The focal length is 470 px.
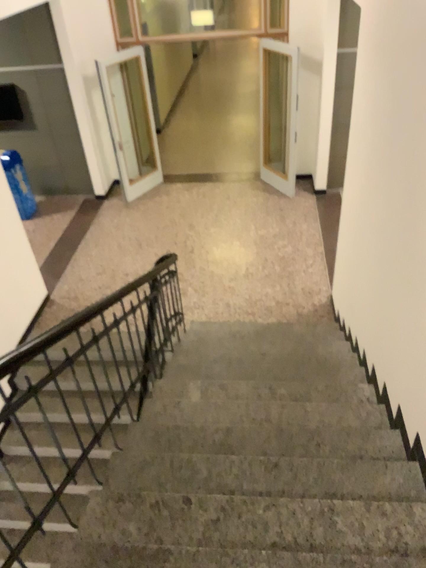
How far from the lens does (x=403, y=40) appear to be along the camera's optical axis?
2.48 metres

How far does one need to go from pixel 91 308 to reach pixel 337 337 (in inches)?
117

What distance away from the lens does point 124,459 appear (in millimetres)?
2516

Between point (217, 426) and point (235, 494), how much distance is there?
0.67 m

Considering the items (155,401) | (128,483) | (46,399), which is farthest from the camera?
(155,401)

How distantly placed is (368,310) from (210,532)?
1909 mm

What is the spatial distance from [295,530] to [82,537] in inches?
34.6

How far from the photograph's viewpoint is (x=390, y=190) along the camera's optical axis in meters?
2.78

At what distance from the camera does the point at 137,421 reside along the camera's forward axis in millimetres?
2969

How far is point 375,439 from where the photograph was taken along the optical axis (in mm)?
2664

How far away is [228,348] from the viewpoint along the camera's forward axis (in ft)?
14.5

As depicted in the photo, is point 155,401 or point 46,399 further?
point 155,401

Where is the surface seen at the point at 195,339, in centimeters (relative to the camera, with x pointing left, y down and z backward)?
(17, 62, -474)

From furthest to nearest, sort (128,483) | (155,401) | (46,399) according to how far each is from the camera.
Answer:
1. (155,401)
2. (128,483)
3. (46,399)

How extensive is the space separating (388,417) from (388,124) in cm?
172

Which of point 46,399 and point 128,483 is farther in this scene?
point 128,483

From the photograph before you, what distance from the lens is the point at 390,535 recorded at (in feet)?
6.26

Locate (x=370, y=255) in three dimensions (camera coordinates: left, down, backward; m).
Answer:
(-1.09, -0.16, -3.25)

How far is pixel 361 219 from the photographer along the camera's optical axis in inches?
140

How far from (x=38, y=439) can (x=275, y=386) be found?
195 cm

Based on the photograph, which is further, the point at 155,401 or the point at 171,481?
the point at 155,401

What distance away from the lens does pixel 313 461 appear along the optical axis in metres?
2.46

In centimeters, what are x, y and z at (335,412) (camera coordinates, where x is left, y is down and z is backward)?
(-79, 86, -302)
